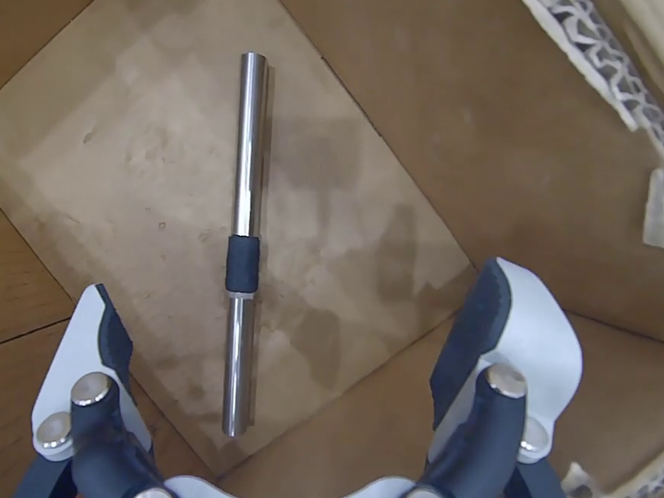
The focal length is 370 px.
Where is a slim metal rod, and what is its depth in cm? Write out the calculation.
Position in the image: (246, 175)
Opposite edges: (234, 438), (256, 53)
Size in pixels = sqrt((256 - 234)**2 + (438 - 53)**2) = 386 px
Physical size ~ 23.8 cm
Distance from the camera = focal length * physical size / size in pixels = 370 * 23.8 / 386 = 22.8 cm
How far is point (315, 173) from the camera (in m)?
0.24
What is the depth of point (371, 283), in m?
0.24
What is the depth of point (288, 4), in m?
0.22
